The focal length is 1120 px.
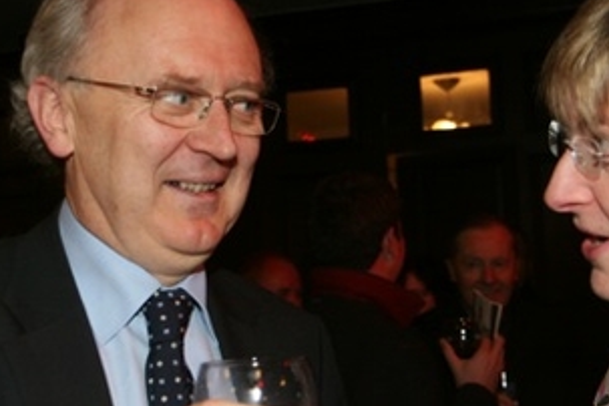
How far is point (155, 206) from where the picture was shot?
161 centimetres

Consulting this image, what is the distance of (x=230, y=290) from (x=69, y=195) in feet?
1.05

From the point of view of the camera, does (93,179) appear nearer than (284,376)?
No

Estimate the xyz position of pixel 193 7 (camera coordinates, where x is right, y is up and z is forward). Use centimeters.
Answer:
(-16, 29, 167)

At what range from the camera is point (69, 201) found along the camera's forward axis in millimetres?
1712

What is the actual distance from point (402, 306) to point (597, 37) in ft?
5.35

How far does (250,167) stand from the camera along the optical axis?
173 centimetres

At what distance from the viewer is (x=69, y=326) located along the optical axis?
1.52m

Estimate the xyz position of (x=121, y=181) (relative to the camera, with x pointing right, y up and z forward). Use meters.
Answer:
(-0.26, 0.03, 1.62)

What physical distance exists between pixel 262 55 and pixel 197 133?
1.24ft

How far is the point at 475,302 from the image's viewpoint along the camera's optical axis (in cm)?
329

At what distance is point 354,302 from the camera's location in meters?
2.99

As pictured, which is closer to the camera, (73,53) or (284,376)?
(284,376)

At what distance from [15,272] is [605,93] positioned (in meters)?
0.85

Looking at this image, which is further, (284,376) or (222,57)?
(222,57)

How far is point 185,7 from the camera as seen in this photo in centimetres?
167

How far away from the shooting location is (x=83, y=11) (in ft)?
5.53

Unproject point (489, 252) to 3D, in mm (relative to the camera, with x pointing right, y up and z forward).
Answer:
(700, -186, 4230)

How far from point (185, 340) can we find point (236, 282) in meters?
0.24

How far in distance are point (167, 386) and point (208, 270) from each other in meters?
0.37

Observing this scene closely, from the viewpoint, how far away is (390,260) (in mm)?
3179
